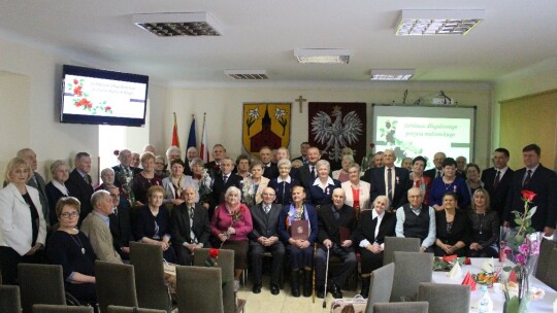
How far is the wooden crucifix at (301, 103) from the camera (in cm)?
1003.1
